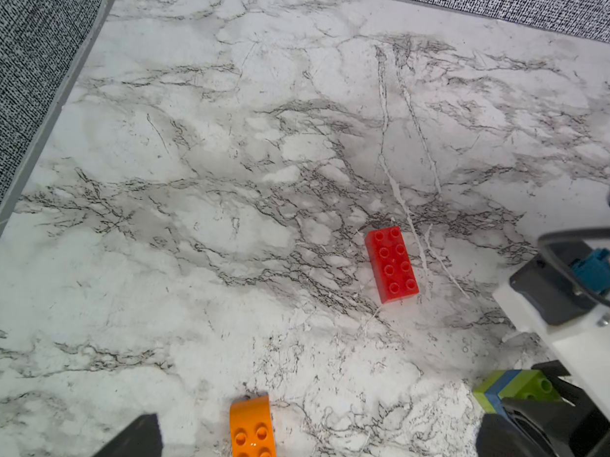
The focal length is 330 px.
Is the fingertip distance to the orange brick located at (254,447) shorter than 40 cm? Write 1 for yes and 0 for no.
1

